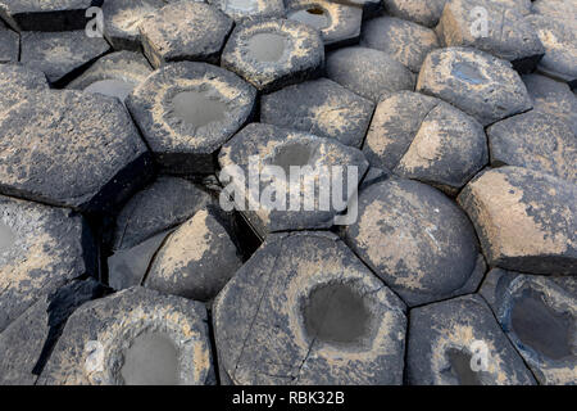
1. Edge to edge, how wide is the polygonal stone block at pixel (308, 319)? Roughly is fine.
44cm
